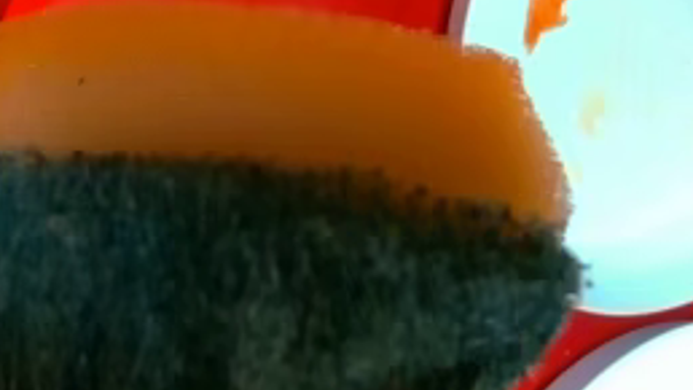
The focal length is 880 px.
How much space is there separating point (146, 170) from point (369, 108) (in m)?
0.019

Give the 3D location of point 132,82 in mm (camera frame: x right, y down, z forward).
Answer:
(-17, -9, 69)

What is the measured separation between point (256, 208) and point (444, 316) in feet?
0.059

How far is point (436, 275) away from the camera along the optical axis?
0.232 feet

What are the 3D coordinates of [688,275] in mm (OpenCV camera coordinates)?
(114, 28, 324)

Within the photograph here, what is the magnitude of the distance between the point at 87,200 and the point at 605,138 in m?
0.264

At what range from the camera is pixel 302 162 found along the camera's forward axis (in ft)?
0.225

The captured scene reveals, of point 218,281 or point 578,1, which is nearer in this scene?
point 218,281

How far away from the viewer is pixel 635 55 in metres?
0.301

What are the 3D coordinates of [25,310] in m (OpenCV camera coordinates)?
(-0.025, 0.009, 0.064)

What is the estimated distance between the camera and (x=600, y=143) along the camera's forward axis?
30.6 cm

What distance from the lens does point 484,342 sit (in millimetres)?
75

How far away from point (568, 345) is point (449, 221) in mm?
270

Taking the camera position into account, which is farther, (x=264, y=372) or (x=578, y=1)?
(x=578, y=1)

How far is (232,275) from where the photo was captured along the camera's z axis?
6.5 centimetres

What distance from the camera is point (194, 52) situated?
0.072 meters

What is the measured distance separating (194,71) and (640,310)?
0.883ft

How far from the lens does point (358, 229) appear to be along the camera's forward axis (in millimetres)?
68

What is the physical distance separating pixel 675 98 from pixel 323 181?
0.897 feet

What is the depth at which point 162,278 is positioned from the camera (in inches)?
2.52

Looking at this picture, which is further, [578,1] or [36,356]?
[578,1]
